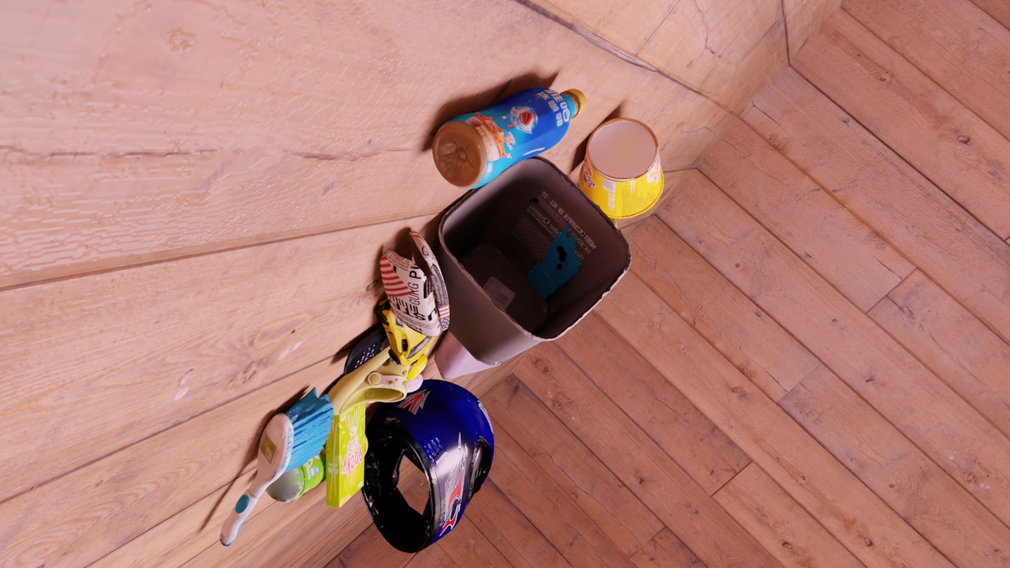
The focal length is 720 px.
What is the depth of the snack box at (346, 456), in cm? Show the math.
Edge pixels: (345, 410), (345, 502)
Real size parallel to the image plane ≈ 14.3 cm
Apparent size = 502 − 410 = 92 px
Distance = focal length × real size ÷ apparent size = 720 × 14.3 ÷ 92 = 111.9 cm
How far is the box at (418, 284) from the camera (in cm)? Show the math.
Edge pixels: (408, 231), (437, 336)
Real size parallel to the image plane ≈ 12.6 cm
Apparent size = √((437 − 408)² + (336 − 231)²) = 109 px
Distance = focal length × real size ÷ apparent size = 720 × 12.6 ÷ 109 = 83.2 cm
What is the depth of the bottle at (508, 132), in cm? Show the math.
Edge pixels: (436, 167), (584, 94)
Real size parallel to the image plane ≈ 16.3 cm
Apparent size = √((584 − 436)² + (167 − 94)²) = 165 px
Distance = focal length × real size ÷ apparent size = 720 × 16.3 ÷ 165 = 71.1 cm
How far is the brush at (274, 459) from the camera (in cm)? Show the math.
Edge pixels: (334, 412), (222, 528)
Real size parallel to the image plane ≈ 22.1 cm
Apparent size = √((334 − 222)² + (528 − 412)²) = 161 px
Distance = focal length × real size ÷ apparent size = 720 × 22.1 ÷ 161 = 98.8 cm
